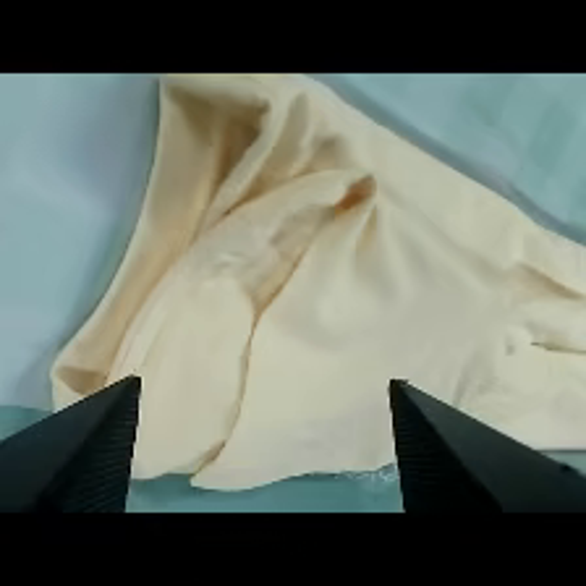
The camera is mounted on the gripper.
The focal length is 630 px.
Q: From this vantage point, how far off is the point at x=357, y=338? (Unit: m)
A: 0.351 metres
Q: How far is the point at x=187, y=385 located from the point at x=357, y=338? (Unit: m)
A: 0.106 metres
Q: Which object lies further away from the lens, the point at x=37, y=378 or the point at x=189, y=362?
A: the point at x=189, y=362
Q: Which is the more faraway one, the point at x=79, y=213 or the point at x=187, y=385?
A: the point at x=187, y=385
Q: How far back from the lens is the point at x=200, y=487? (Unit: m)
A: 0.318 metres
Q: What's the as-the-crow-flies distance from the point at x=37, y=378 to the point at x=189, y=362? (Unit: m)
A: 0.069 metres
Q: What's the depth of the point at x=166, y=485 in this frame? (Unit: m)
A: 0.304 metres
